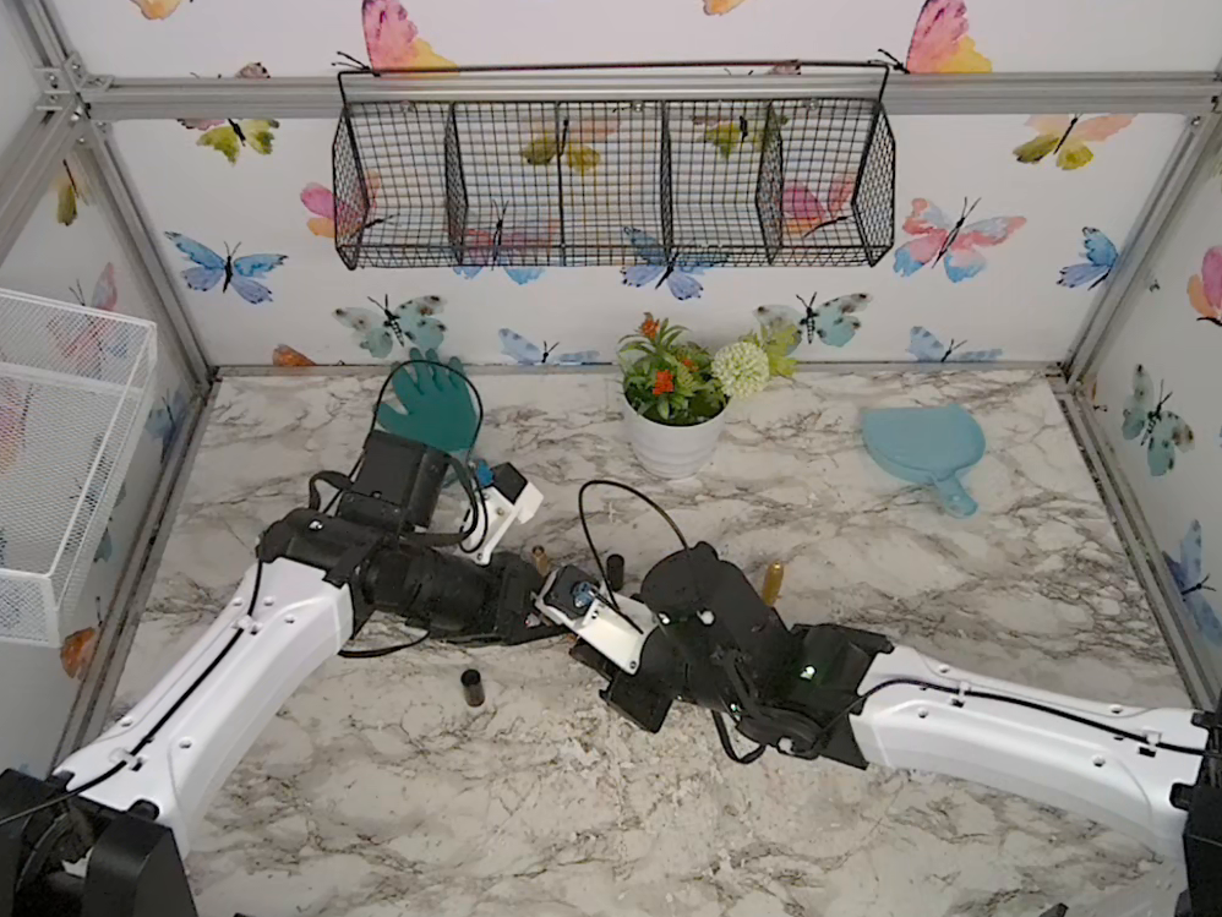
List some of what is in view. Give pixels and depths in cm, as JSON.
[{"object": "potted flower plant white pot", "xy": [677, 392], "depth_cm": 100.5}]
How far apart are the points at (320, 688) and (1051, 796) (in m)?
0.696
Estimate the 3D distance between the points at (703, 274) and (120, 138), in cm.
68.6
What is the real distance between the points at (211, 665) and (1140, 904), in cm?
55.7
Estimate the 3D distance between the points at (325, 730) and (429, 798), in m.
0.131
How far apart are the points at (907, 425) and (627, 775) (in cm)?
58.0
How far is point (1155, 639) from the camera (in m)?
0.987
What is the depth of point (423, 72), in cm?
95.1
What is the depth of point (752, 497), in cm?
110.0
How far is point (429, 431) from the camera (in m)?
1.173
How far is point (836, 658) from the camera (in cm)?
59.5
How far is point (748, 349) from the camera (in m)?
1.012
